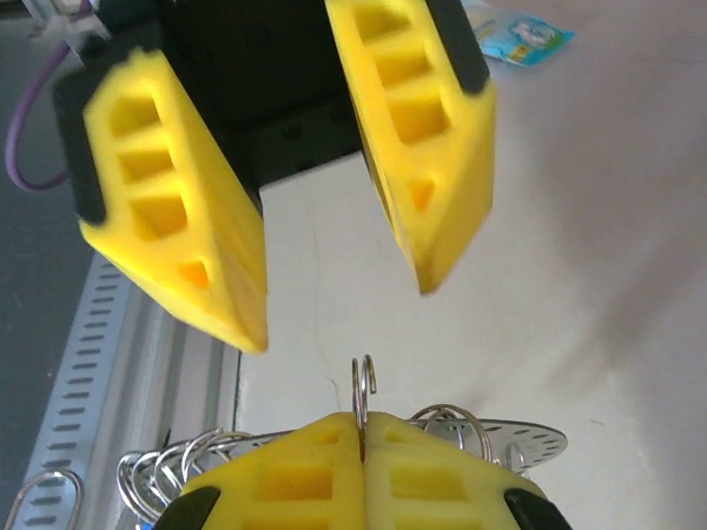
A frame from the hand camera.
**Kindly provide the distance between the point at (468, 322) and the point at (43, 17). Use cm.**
67.7 cm

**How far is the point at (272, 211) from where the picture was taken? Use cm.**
40.1 cm

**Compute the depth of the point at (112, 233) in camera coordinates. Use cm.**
8.8 cm

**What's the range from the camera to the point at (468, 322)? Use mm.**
329 mm

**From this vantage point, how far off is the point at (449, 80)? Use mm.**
88 mm

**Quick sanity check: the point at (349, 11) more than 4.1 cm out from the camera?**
yes

